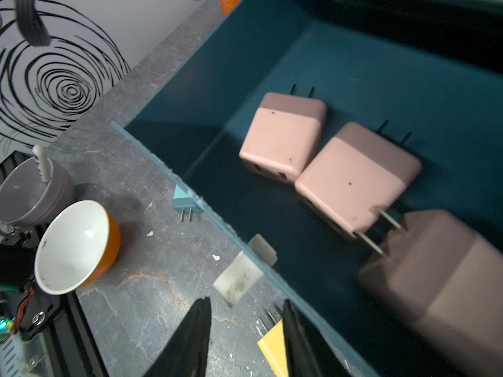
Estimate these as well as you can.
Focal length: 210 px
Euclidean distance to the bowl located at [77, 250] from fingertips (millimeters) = 350
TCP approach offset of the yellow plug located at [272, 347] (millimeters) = 60
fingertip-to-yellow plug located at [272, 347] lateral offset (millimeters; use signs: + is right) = +25
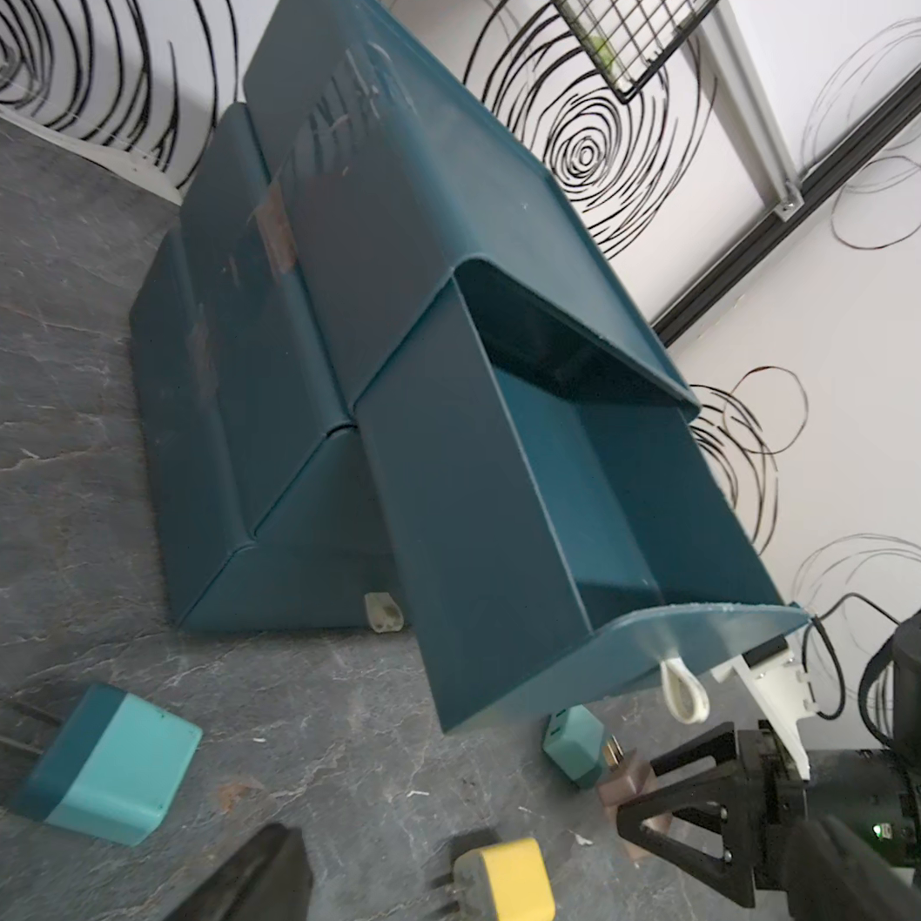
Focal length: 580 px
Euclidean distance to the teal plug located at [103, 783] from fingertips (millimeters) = 195
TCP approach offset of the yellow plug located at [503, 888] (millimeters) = 124
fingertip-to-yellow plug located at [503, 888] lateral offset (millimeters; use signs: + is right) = -22
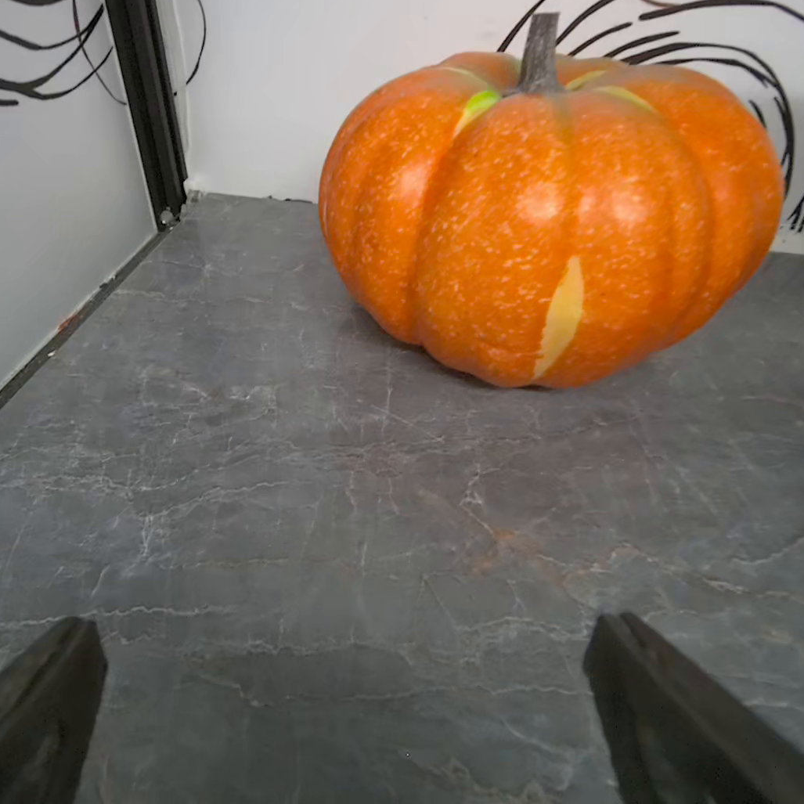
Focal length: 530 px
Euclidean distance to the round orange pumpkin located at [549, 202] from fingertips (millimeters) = 168
